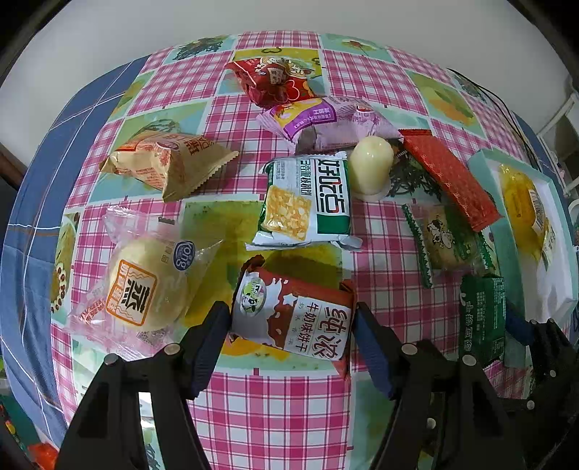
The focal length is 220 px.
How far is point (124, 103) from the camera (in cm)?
19.3
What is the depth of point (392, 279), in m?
0.143
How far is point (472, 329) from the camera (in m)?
0.119
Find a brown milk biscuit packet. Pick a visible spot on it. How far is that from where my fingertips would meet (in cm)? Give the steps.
Where the fingertips would meet: at (288, 306), depth: about 13.1 cm
Brown milk biscuit packet: at (293, 318), depth: about 10.9 cm
Forward = object depth - fingertip depth = 10.9 - 13.1 = -2.2 cm
Right of the fingertips: about 0.3 cm
Down from the fingertips: about 0.1 cm
Total distance = sqrt(forward^2 + right^2 + down^2) = sqrt((-2.2)^2 + 0.3^2 + 0.1^2) = 2.2 cm
